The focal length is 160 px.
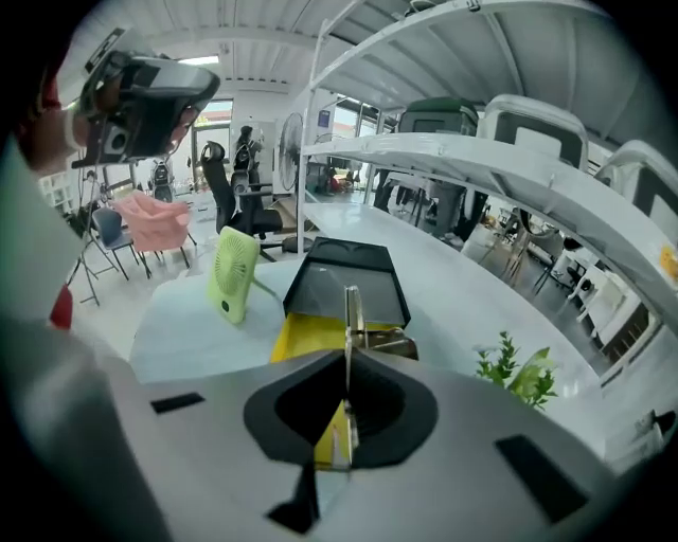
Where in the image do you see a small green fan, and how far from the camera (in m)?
(233,274), 0.261 m

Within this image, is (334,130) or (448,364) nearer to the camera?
(448,364)

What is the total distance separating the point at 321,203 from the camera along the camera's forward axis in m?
1.132

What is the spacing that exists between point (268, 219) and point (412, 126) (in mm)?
1282

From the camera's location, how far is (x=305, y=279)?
312 millimetres

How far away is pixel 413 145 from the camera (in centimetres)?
29.4

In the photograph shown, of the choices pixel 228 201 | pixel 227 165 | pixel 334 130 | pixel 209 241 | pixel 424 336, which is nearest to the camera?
pixel 424 336

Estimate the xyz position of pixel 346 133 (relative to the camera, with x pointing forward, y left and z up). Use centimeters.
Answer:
(366.9, -9.7, 378.5)

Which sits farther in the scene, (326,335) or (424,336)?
(424,336)

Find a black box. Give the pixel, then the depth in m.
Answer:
(346, 278), 0.333 m

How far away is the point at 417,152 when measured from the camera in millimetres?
292

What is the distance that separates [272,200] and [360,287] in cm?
375.3

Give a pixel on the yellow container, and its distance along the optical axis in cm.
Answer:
(303, 335), 26.5 cm

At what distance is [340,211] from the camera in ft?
3.381

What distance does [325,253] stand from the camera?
1.246 ft

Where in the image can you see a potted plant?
(528, 379)

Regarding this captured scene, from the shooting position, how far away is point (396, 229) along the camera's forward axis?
88.5cm

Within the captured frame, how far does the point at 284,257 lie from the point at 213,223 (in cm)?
174.7

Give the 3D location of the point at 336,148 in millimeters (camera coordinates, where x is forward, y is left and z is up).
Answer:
(556, 29, 489)

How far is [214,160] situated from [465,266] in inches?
73.67

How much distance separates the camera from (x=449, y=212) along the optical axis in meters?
1.741
